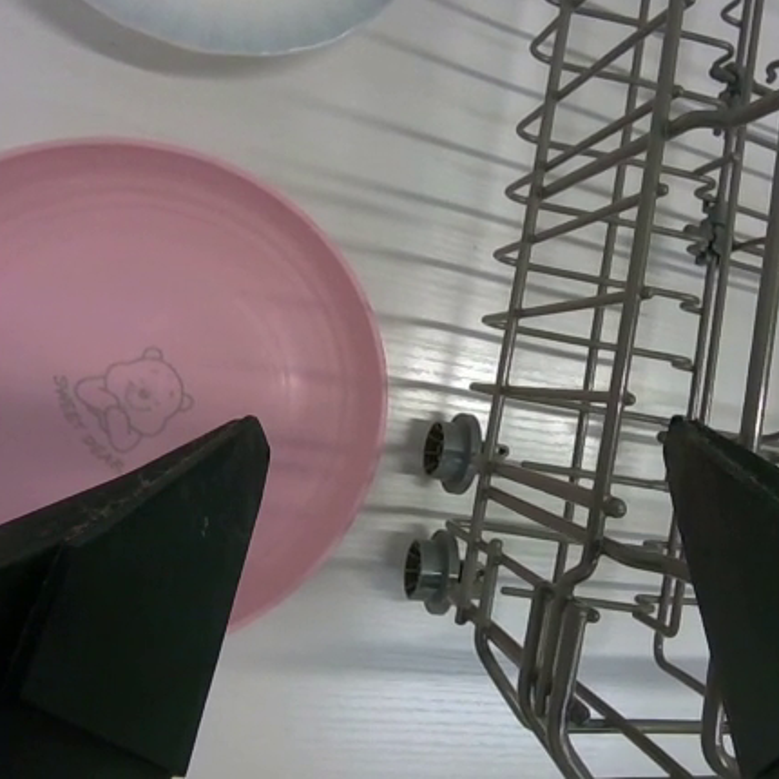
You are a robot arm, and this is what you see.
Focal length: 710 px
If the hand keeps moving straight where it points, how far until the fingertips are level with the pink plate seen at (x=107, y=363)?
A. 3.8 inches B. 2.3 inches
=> A
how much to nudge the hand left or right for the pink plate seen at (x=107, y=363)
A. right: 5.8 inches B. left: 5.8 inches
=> B
